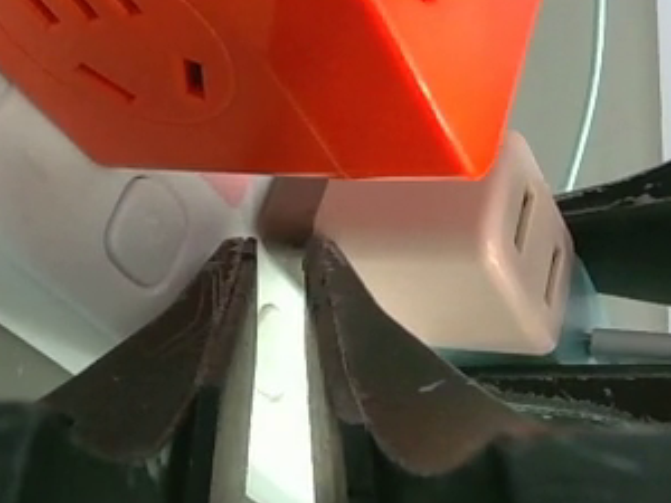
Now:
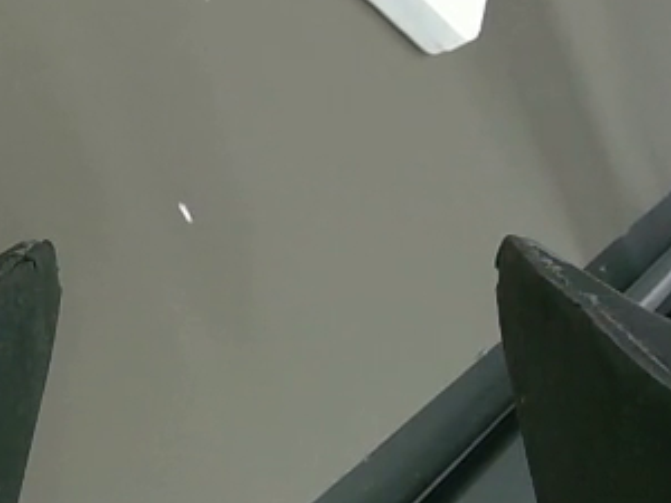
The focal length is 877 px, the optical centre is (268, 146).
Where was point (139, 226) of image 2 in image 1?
out of view
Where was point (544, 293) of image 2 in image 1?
on the gripper
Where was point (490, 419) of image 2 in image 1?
out of view
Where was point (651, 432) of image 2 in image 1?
on the gripper
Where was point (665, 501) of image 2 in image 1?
on the gripper
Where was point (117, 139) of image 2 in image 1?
out of view
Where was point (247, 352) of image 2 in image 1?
out of view
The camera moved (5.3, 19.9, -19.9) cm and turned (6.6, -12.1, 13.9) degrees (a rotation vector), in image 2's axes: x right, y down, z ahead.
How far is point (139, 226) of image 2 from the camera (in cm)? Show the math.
Same point in image 1: out of view, so can't triangulate
Depth by eye ≈ 30.5 cm
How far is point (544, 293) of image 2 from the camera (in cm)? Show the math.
Same point in image 1: it moves with the camera, so can't triangulate
Depth by eye ≈ 12.1 cm
